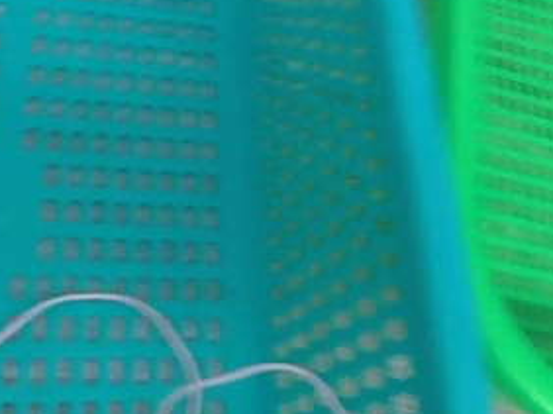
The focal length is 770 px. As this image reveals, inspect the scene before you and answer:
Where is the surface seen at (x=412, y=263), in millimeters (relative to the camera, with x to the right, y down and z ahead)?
(38, 16, 216)

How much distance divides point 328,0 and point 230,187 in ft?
0.280

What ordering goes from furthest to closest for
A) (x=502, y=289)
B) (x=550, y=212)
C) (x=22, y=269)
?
(x=550, y=212) > (x=502, y=289) > (x=22, y=269)

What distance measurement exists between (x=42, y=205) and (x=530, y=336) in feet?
0.678

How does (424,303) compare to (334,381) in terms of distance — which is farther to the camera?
(334,381)

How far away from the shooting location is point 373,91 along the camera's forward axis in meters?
0.246

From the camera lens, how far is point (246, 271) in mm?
304

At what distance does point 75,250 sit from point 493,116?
8.08 inches

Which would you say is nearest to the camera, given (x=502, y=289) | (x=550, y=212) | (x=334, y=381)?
(x=334, y=381)

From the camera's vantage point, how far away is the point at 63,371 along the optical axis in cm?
27.5

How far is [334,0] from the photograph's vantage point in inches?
10.99

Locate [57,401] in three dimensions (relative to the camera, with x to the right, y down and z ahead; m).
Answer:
(-0.074, 0.066, 0.268)

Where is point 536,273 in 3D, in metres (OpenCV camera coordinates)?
(0.115, 0.029, 0.340)

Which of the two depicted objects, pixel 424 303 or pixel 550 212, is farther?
pixel 550 212

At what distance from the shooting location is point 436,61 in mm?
267

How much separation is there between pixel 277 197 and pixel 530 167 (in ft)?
0.450

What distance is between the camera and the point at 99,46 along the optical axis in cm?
33.0

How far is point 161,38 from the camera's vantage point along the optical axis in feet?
1.108

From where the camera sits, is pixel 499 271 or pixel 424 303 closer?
pixel 424 303

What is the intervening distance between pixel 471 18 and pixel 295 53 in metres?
0.073

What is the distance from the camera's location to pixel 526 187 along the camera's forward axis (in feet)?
1.176

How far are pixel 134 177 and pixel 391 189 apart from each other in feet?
0.393

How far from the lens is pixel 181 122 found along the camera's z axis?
1.064ft
